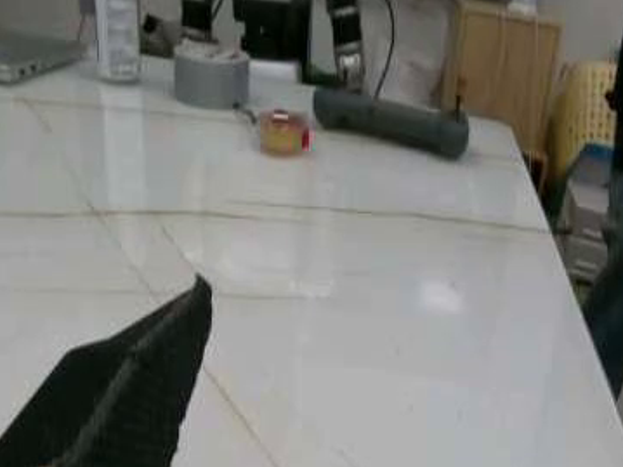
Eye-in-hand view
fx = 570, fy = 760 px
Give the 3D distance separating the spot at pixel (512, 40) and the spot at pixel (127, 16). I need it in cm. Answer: Just about 169.2 centimeters.
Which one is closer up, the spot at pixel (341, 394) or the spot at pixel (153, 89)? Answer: The spot at pixel (341, 394), by the look of it.
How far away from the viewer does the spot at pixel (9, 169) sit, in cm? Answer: 58.1 centimeters.
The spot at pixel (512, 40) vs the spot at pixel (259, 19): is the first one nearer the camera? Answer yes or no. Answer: No.
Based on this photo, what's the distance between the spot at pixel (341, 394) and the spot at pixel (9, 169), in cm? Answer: The distance is about 39.9 centimeters.
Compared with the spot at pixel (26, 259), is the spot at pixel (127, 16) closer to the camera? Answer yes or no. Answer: No.
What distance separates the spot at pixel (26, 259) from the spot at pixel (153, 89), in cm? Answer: Close to 43.3 centimeters.
